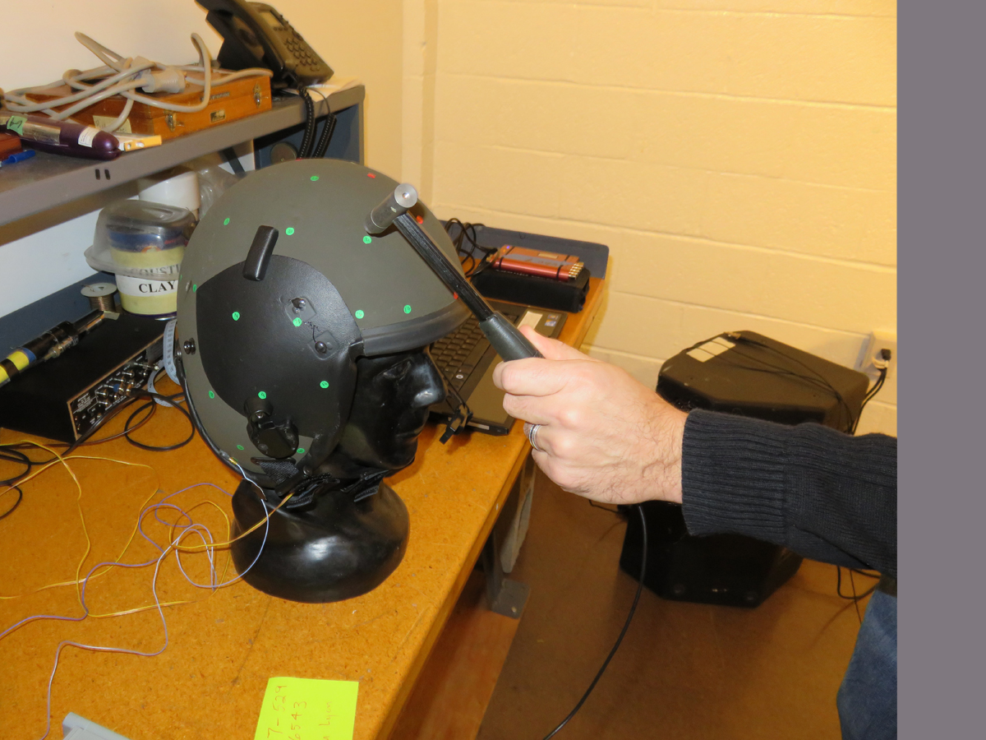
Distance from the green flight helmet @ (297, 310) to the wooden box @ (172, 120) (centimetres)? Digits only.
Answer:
36.8
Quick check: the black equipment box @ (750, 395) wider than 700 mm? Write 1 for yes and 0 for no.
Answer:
0
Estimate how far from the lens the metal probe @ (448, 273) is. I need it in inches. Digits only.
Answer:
29.0
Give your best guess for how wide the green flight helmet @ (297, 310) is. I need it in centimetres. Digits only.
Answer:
28.1
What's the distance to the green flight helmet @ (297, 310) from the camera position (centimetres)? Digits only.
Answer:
74.9
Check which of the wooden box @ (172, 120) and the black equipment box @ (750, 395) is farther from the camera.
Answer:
black equipment box
